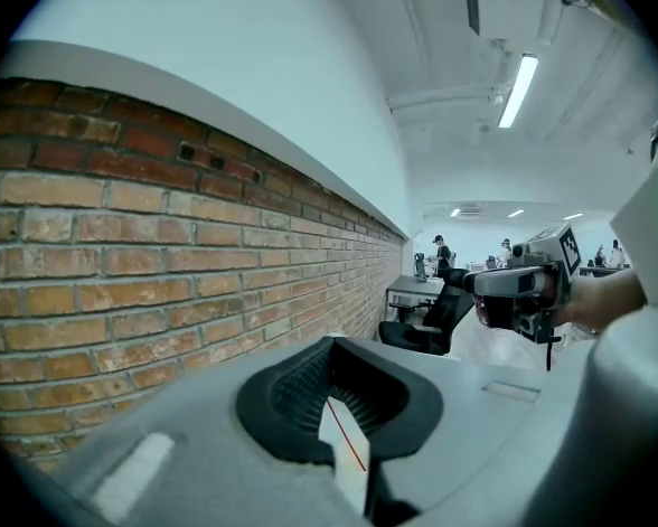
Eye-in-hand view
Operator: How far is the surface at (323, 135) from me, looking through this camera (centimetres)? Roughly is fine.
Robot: Approximately 44cm.
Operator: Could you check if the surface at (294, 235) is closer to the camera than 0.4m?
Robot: No.
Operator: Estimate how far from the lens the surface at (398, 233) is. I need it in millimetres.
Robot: Approximately 2070mm.
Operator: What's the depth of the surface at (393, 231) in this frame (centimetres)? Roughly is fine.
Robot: Approximately 195cm.
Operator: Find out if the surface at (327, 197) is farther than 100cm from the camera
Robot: No.
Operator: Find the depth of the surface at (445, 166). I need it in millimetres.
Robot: Approximately 2334mm.
